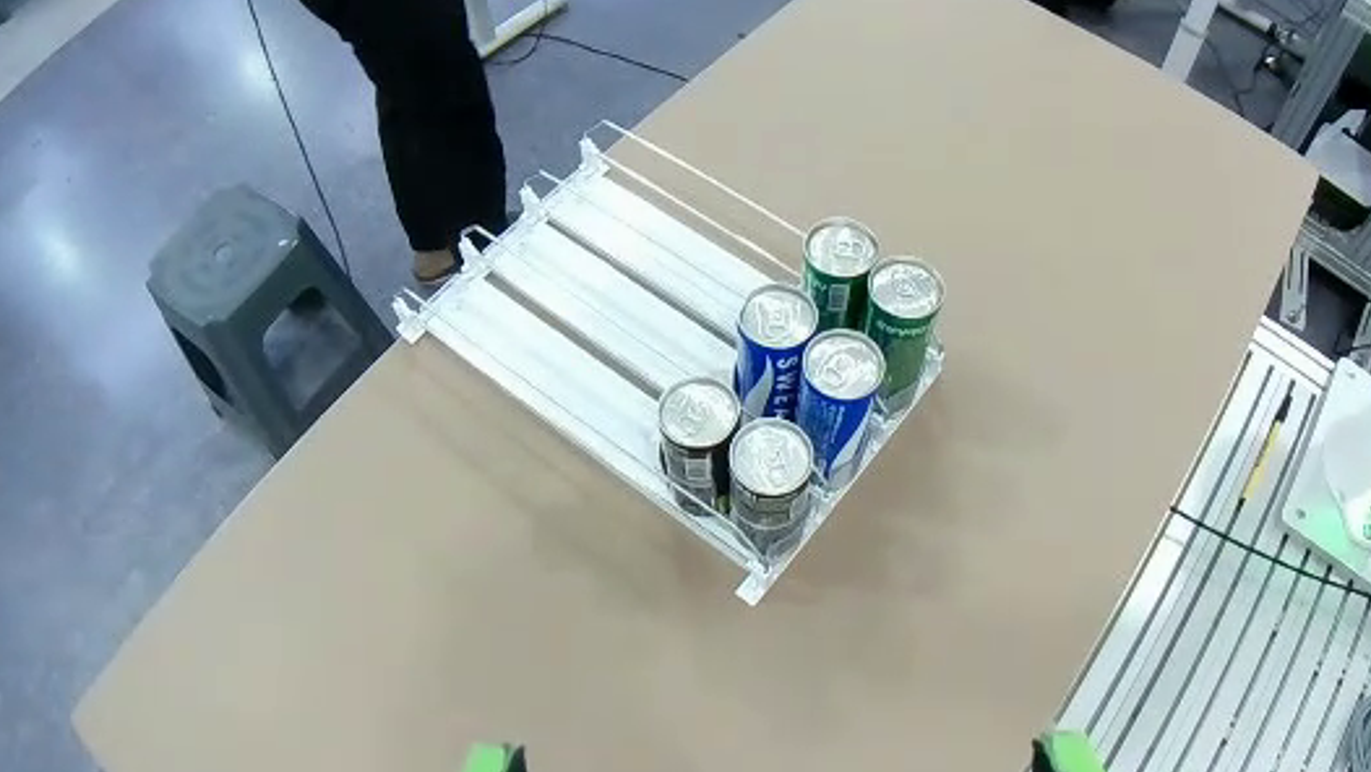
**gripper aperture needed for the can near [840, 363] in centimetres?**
4.5 cm

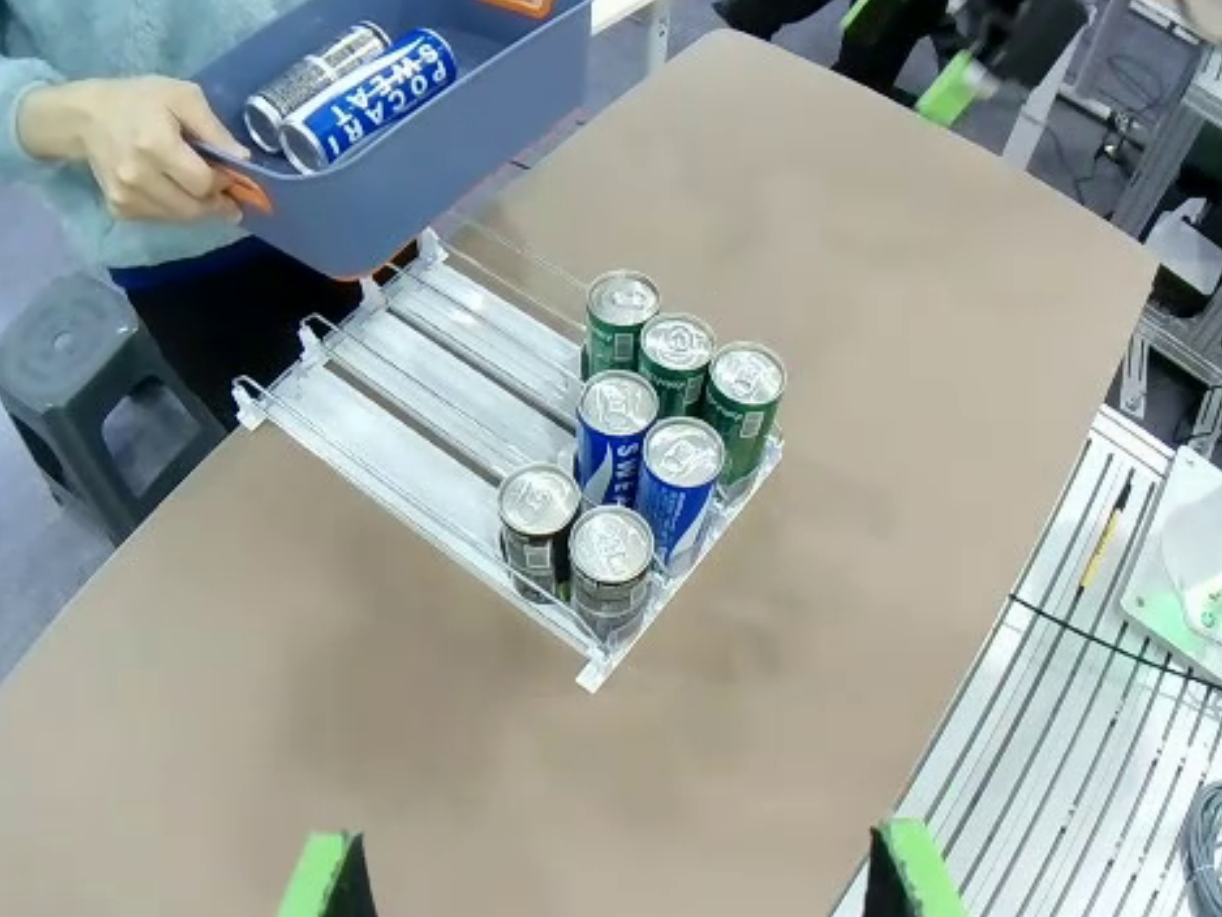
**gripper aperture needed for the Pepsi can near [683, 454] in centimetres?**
4.7 cm

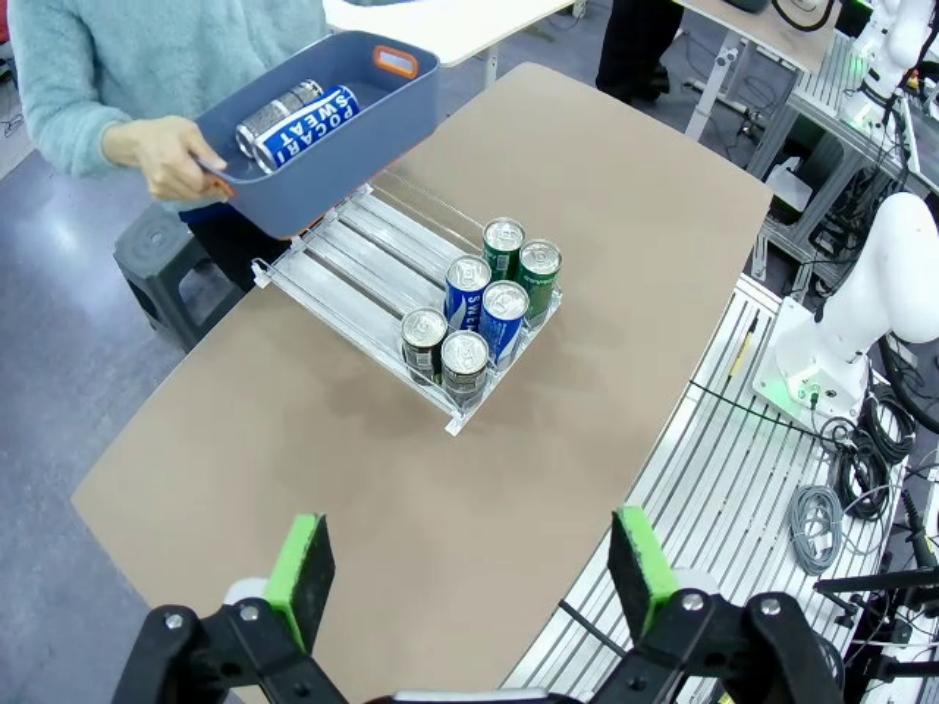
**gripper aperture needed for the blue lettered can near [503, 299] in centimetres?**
4.9 cm

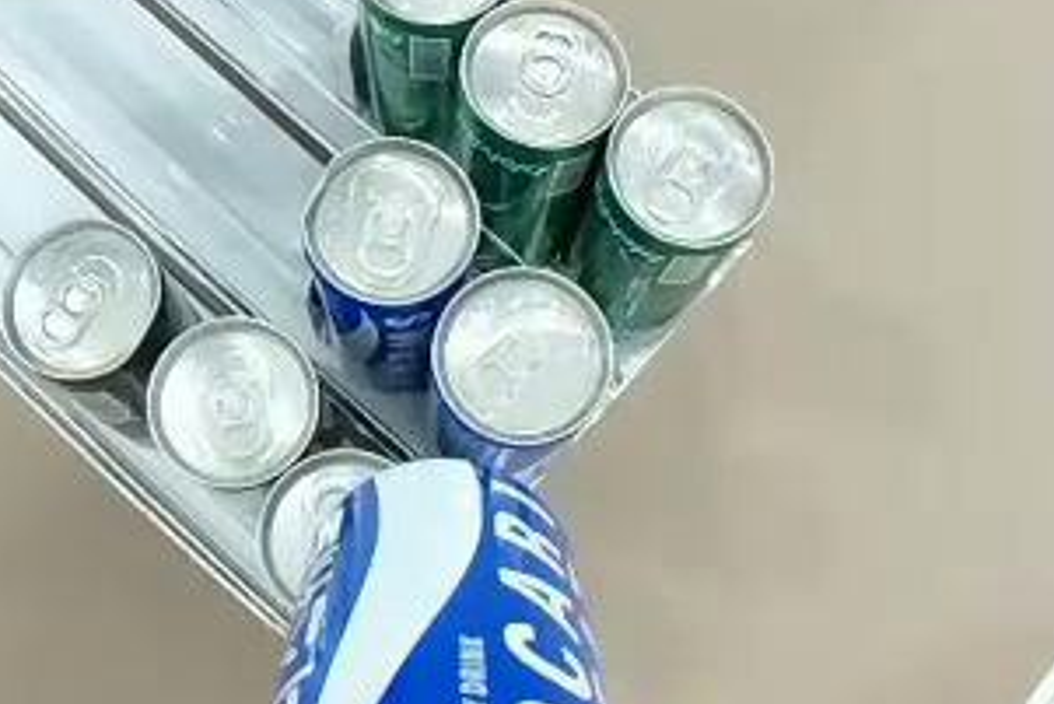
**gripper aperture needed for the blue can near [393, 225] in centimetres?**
4.8 cm

